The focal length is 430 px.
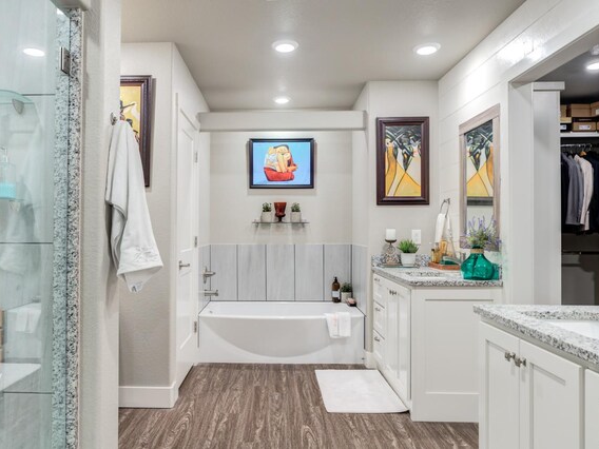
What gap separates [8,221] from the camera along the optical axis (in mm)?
1331

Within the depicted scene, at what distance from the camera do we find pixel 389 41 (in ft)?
10.0

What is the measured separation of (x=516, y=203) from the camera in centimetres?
266

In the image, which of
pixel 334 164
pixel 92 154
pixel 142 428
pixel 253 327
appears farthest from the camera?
pixel 334 164

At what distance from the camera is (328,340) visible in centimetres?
400

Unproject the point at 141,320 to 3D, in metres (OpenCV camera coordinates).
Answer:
(-1.12, 0.69, 3.02)

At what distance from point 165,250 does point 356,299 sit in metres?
2.20

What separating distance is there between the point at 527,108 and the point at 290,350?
272 centimetres

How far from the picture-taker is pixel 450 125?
360 cm

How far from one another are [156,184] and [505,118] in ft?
7.78

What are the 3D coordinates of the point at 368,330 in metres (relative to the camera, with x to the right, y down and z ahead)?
(0.62, 0.96, 3.92)

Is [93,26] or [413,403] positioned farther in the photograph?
[413,403]

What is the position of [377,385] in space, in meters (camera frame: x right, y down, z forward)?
(0.61, 1.27, 3.42)

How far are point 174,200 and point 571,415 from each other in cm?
260

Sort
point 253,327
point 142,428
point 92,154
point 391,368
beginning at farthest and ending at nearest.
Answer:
point 253,327 > point 391,368 > point 142,428 > point 92,154

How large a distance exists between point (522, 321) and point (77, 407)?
1676 mm

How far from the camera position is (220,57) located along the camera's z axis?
332 cm

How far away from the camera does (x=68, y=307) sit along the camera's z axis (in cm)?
156

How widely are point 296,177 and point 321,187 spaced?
300 millimetres

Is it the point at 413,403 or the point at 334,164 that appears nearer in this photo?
the point at 413,403

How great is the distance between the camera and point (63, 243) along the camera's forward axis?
1.55 metres

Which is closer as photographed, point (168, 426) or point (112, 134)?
point (112, 134)

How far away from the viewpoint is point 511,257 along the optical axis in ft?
8.81
